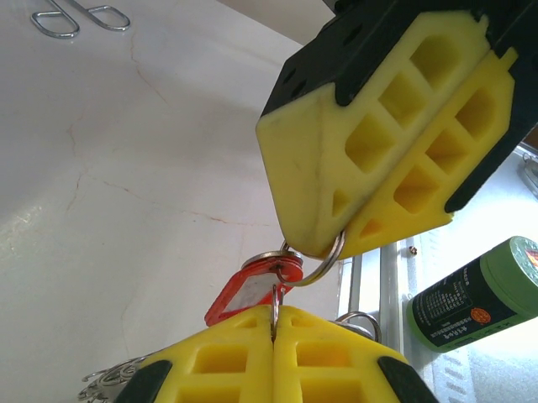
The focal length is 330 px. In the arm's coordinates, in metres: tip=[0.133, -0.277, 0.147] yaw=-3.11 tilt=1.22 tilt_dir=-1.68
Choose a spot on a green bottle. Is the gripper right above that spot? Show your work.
Green bottle: at (475, 294)
Where the gripper would land: (275, 324)
Offset right in the image ≈ 0.171 m
Offset up in the image ≈ 0.069 m
Image right, in the arm's axes = (cos(yaw), sin(yaw)) = (cos(-3.11), sin(-3.11)) = (-1.000, -0.032)
Image up, in the arm's axes = (-sin(yaw), cos(yaw)) = (0.032, -1.000)
Move = offset right * image right + offset up * image up = 0.171 * (-1.000, -0.032) + 0.069 * (0.032, -1.000) = (-0.169, -0.074) m
New position = tip + move = (0.133, -0.277) + (-0.169, -0.074) = (-0.036, -0.351) m
Distance to move = sqrt((-0.169)^2 + (-0.074)^2) = 0.184 m
Lined up (within 0.02 m)? 0.184 >= 0.02, so no
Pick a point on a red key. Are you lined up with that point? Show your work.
Red key: at (248, 295)
Where the gripper would land: (275, 324)
Offset right in the image ≈ -0.007 m
Offset up in the image ≈ 0.011 m
Image right, in the arm's axes = (cos(yaw), sin(yaw)) = (cos(-3.11), sin(-3.11)) = (-1.000, -0.032)
Image up, in the arm's axes = (-sin(yaw), cos(yaw)) = (0.032, -1.000)
Move = offset right * image right + offset up * image up = -0.007 * (-1.000, -0.032) + 0.011 * (0.032, -1.000) = (0.007, -0.011) m
New position = tip + move = (0.133, -0.277) + (0.007, -0.011) = (0.140, -0.288) m
Distance to move = sqrt(0.007^2 + (-0.011)^2) = 0.013 m
Lined up (within 0.02 m)? 0.013 < 0.02, so yes
